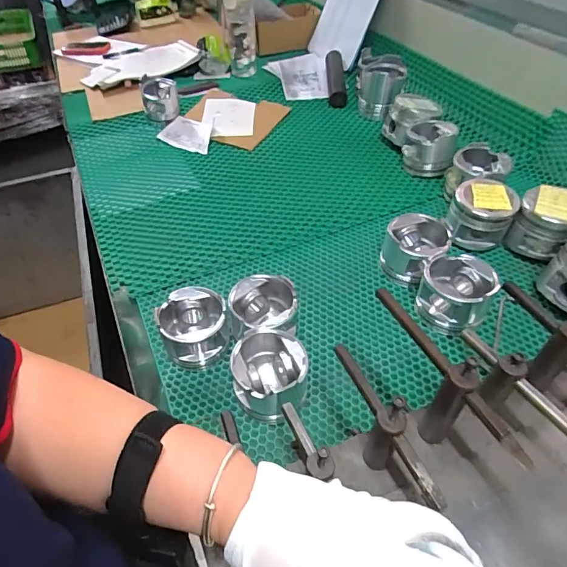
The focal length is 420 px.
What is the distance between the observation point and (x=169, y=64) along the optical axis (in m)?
1.39

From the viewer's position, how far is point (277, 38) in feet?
4.53

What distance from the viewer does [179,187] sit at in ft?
3.04

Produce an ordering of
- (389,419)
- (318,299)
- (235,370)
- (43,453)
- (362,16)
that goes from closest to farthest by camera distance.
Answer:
(43,453)
(389,419)
(235,370)
(318,299)
(362,16)

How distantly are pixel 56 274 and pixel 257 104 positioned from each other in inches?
33.79

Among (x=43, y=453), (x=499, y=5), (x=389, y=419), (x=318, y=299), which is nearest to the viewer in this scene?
(x=43, y=453)

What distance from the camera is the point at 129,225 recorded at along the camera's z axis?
841mm

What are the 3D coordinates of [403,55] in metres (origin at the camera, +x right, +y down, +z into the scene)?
(0.287, -0.557, 1.059)

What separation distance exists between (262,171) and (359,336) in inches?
18.68

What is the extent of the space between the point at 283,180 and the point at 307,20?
0.73m

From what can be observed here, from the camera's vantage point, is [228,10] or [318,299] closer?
[318,299]

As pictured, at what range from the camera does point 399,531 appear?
272mm

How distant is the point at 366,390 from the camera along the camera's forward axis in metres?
0.38

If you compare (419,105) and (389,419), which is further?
(419,105)

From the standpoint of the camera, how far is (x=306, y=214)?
848mm

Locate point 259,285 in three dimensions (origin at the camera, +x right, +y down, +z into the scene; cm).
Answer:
(-3.8, 0.3, 62.3)

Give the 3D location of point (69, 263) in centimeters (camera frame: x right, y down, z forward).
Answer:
(-70.6, -6.4, 133.6)

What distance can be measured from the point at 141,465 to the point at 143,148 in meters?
0.95

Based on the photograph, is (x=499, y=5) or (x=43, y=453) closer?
(x=43, y=453)

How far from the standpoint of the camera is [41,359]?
323 millimetres

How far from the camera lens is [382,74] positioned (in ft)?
3.48

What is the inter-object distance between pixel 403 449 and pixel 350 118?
0.93 meters

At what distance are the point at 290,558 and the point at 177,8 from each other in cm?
220.7
